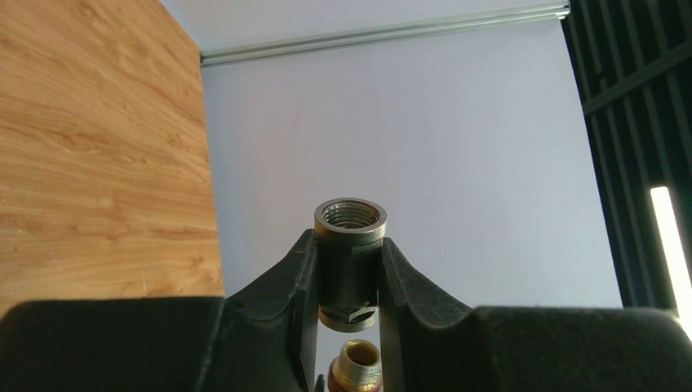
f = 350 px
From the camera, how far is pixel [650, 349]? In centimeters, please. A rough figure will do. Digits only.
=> 3
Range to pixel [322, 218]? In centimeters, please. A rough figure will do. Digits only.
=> 13
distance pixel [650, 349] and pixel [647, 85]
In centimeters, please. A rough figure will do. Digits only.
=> 261
